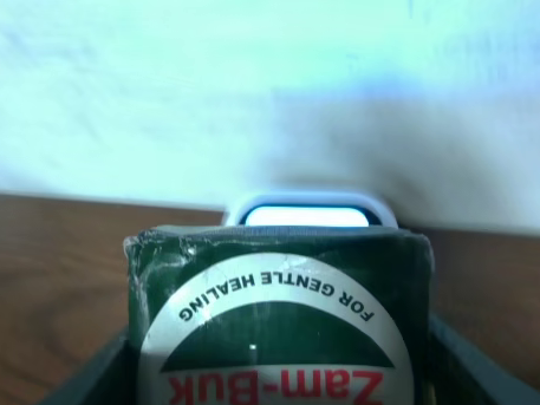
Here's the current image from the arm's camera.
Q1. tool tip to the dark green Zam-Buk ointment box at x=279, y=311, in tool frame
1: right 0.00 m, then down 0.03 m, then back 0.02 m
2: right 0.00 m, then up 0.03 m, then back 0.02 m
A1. 2

